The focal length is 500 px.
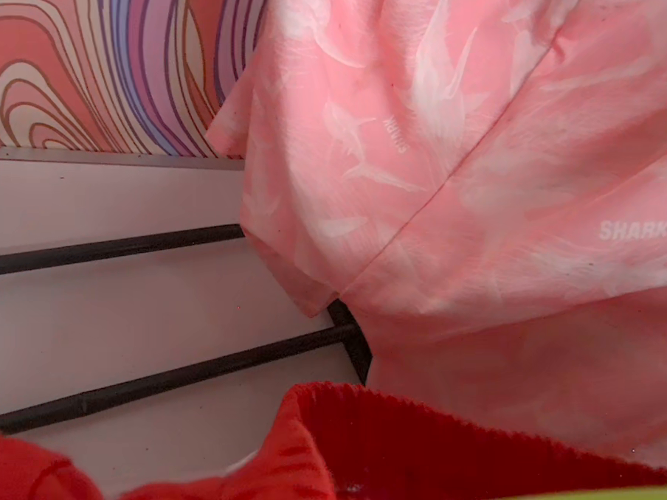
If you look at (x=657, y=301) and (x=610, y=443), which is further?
(x=610, y=443)

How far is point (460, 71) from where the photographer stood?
0.34 m

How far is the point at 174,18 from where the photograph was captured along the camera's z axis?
0.56 m

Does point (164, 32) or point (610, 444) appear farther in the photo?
point (164, 32)

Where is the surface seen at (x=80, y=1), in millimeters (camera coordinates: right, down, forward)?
(-270, -249, 500)

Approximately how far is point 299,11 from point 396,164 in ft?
0.38

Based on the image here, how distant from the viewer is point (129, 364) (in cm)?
49.0

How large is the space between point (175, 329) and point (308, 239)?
24.5 cm

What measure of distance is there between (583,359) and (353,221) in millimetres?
166

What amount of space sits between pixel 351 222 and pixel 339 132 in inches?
2.23

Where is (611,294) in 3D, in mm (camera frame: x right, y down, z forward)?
(142, 24, 305)

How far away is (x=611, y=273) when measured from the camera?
29.0 cm

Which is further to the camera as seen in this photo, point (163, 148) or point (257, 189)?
point (163, 148)

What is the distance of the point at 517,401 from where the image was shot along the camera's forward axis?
1.281ft

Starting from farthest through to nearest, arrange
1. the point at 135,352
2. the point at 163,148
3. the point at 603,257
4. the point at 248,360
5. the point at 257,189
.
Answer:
the point at 163,148
the point at 248,360
the point at 135,352
the point at 257,189
the point at 603,257

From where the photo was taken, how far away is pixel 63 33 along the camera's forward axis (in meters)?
0.51

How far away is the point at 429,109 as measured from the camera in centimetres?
34.6

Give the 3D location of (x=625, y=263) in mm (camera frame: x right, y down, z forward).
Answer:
(137, 8, 284)

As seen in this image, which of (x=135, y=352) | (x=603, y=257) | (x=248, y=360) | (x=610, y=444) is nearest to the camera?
(x=603, y=257)

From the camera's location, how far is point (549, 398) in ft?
1.22

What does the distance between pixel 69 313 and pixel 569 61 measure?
0.47 metres

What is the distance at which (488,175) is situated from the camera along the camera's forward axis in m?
0.35

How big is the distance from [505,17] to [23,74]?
1.637 feet
